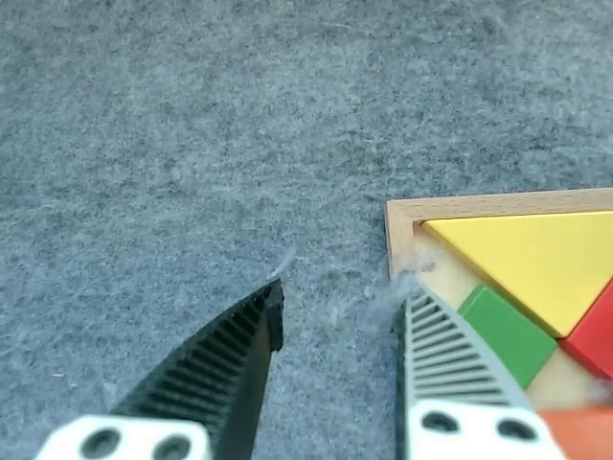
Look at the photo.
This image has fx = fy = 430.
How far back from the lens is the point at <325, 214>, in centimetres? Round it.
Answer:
19 centimetres.
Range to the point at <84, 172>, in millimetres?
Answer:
196 millimetres.
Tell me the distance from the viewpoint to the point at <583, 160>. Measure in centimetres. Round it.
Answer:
19 centimetres.
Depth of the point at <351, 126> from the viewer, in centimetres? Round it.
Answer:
19 centimetres.
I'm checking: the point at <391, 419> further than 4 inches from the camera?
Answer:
Yep.
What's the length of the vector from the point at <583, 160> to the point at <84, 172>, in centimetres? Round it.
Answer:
22 centimetres.
